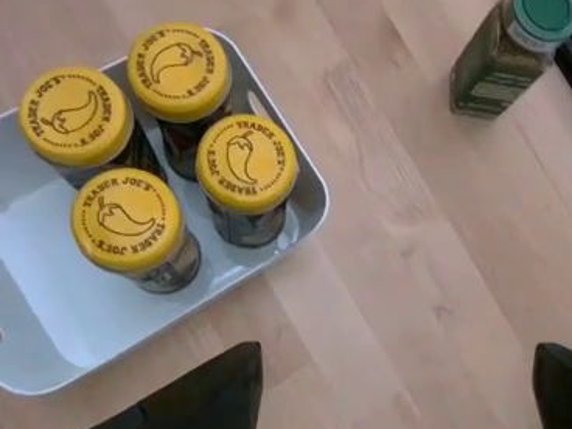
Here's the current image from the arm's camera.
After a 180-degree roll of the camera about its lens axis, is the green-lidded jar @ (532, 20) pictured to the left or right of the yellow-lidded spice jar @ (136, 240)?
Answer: Left.
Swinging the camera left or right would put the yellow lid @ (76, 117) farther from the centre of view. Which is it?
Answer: Right.
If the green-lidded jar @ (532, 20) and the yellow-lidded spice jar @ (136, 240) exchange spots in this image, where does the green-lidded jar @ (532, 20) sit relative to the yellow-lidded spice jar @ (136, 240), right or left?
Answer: Left.
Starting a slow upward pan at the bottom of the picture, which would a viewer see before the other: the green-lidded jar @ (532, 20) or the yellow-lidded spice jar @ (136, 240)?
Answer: The yellow-lidded spice jar.
